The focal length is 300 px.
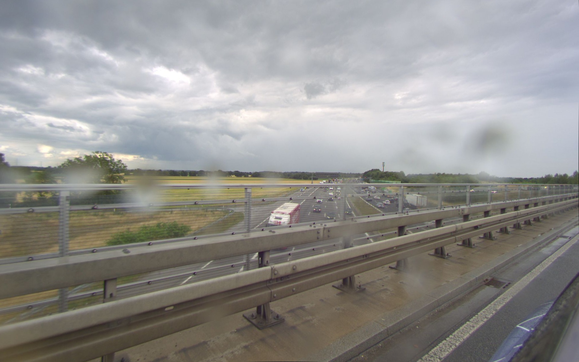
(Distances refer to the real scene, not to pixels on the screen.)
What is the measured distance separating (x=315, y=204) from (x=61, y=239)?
166 feet

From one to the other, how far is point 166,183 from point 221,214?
6428 cm

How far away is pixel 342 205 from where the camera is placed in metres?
5.25

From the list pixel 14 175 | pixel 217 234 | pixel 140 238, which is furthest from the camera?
pixel 14 175

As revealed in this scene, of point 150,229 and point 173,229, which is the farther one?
point 173,229

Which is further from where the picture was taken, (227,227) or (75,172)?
(75,172)

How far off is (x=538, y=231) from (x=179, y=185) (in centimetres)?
958

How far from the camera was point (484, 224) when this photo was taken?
235 inches

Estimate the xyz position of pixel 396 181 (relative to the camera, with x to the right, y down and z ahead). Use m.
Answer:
(2.30, 0.08, 6.23)

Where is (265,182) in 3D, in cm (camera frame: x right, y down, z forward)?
(-28, 6, 419)

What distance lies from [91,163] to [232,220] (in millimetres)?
39241

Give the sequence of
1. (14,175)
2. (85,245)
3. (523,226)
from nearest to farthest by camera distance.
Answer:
(523,226), (85,245), (14,175)

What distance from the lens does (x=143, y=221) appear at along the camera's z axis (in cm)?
5885

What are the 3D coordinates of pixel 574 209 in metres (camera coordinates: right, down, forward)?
(14.13, 1.49, 14.63)

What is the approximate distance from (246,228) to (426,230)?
41.7 metres

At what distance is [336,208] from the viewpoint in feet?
16.4

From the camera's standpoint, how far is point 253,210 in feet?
13.3

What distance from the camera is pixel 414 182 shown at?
6726 mm

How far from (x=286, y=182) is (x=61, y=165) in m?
85.6

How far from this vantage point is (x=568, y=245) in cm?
693

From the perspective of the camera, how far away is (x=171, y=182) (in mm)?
3350

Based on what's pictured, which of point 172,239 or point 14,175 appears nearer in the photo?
point 172,239

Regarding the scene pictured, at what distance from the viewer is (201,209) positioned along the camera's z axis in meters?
70.0
